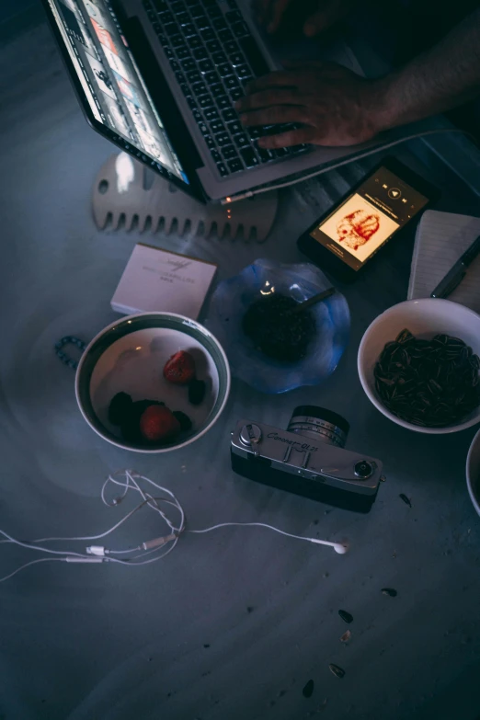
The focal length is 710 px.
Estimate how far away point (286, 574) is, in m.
0.58
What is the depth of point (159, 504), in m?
0.59
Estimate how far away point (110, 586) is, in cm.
57.9
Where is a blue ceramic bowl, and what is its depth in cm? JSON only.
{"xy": [299, 291], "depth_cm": 62.9}
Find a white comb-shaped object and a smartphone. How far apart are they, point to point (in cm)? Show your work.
White comb-shaped object: pixel (171, 206), depth ≈ 66.9 cm
Smartphone: pixel (367, 220), depth ≈ 63.9 cm
Offset across the image ≈ 18.1 cm
Depth offset = 66.9 − 63.9 = 3.0 cm
Straight-line distance = √(offset across the image² + depth offset²) = √(18.1² + 3.0²) = 18.3 cm
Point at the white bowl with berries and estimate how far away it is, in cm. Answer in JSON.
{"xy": [153, 382], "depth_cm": 61.0}
